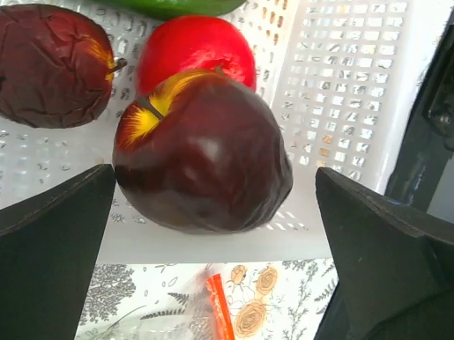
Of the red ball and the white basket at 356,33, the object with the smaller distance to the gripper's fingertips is the red ball.
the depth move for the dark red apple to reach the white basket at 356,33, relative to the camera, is farther
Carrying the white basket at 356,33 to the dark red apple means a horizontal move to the left in the frame.
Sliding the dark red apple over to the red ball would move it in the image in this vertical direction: up.
